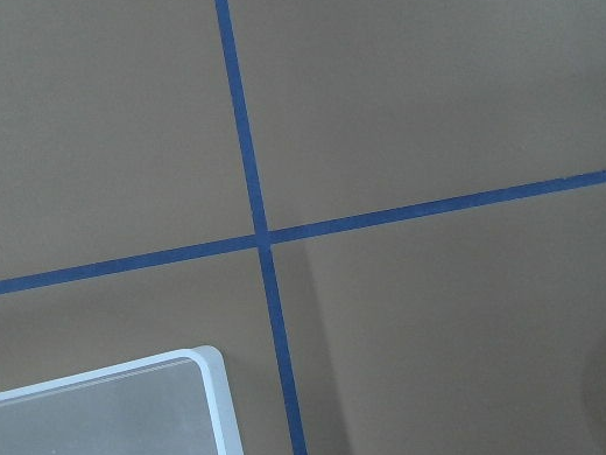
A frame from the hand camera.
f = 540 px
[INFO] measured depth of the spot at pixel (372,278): 16.0 inches
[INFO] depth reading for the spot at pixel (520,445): 15.6 inches
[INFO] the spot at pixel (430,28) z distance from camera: 16.7 inches
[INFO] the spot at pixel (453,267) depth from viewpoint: 16.1 inches
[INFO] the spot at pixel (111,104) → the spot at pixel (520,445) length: 15.7 inches
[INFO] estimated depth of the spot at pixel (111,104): 16.5 inches
